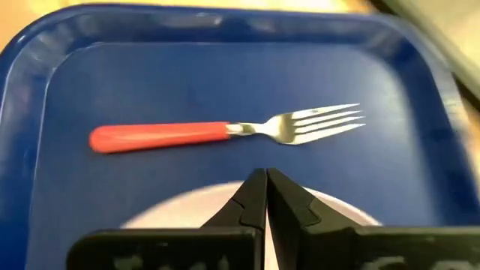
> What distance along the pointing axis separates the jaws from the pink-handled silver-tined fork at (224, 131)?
7.9 cm
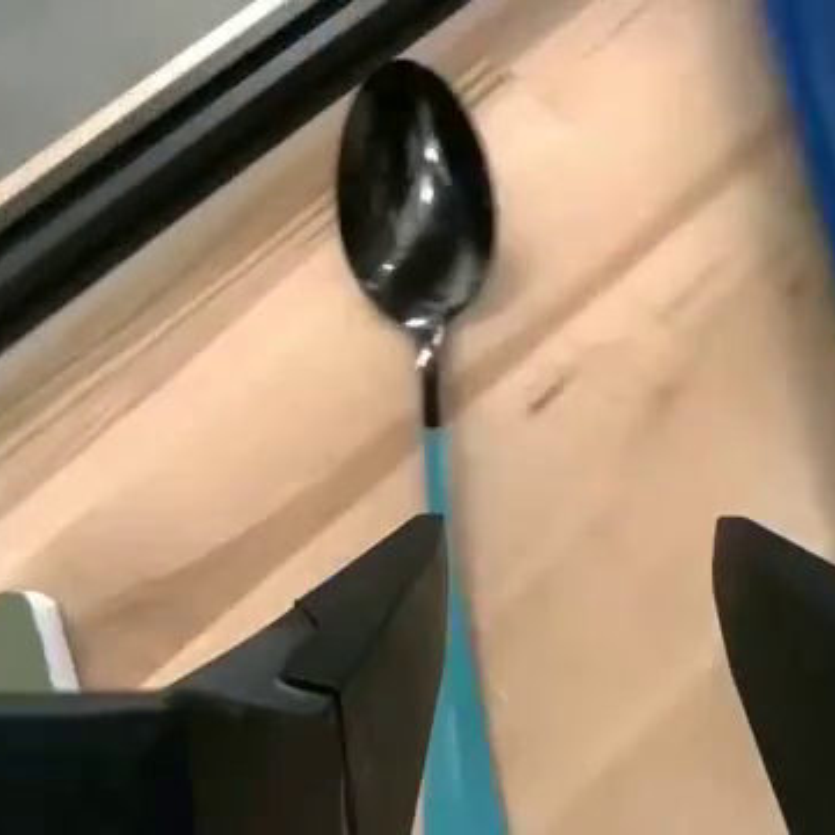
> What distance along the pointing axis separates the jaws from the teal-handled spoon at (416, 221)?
10.2 cm
